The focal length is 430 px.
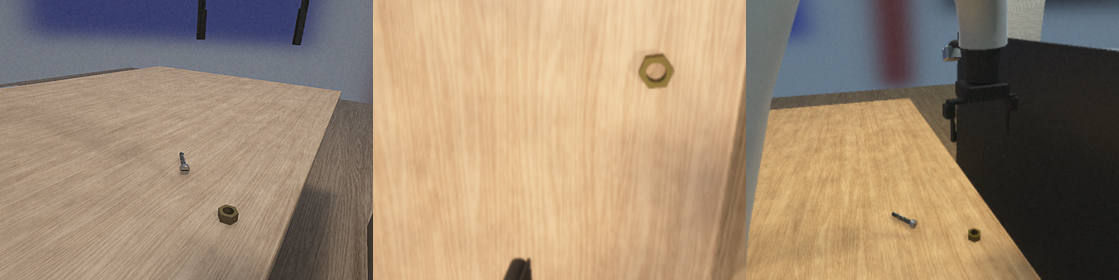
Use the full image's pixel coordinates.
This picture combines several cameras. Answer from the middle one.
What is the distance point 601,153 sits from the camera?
1.288 feet

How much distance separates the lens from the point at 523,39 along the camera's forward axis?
36.4cm

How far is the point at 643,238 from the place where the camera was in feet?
1.382

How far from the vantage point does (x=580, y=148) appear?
39.4cm

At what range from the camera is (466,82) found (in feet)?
1.271

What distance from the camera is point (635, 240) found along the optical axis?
1.389 feet

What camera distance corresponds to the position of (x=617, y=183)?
0.402 m

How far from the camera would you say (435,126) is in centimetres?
40.9
